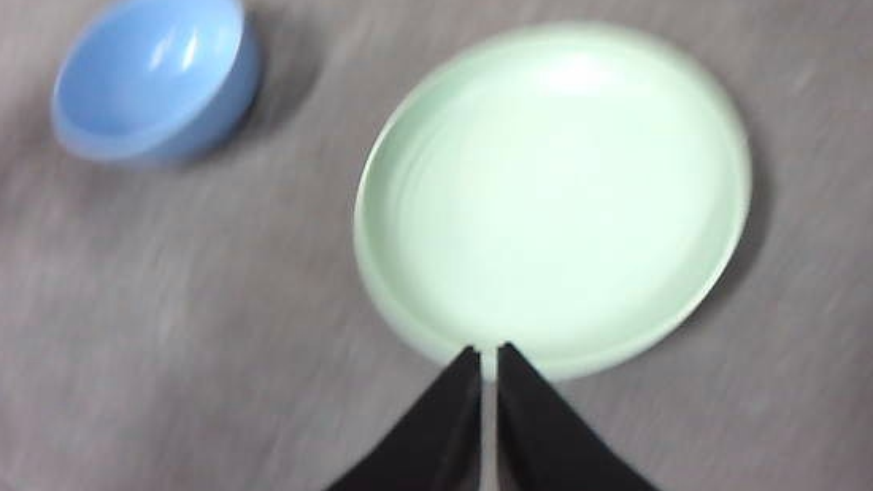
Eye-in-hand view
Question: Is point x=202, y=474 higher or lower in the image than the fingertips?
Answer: Lower

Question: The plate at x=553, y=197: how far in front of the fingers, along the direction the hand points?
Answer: 251 mm

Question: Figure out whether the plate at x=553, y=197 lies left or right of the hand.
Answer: Right

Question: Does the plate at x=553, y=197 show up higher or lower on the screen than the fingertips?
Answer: Higher

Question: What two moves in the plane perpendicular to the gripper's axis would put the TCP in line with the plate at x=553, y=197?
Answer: Right: 36 mm; down: 66 mm

